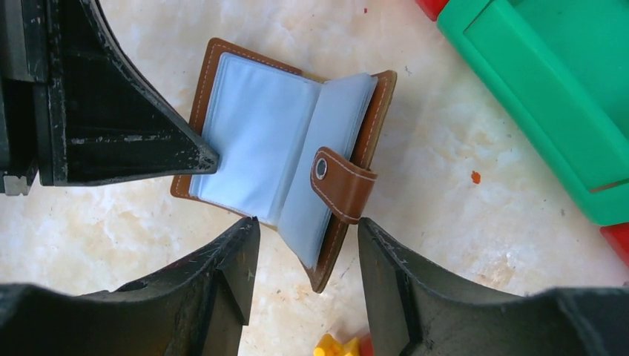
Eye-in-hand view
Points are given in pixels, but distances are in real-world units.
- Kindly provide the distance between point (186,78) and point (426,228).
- Somewhere around 0.200 m.
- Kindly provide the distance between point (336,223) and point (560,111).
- Somewhere around 0.105 m.
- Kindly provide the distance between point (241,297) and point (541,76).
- Somewhere around 0.148 m.
